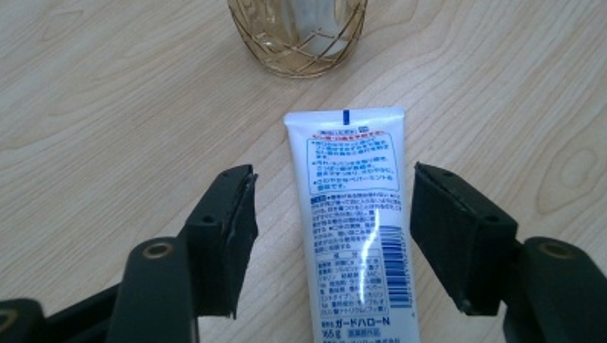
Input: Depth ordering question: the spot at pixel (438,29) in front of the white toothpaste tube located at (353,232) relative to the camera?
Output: no
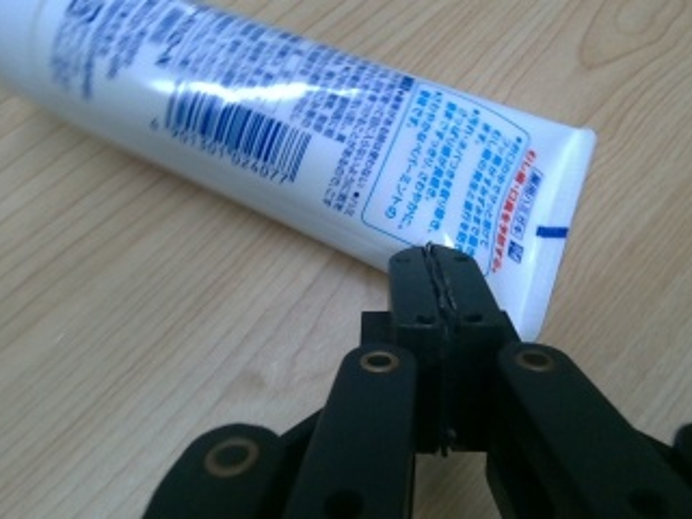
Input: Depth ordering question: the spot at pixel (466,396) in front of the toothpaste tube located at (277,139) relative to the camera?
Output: yes
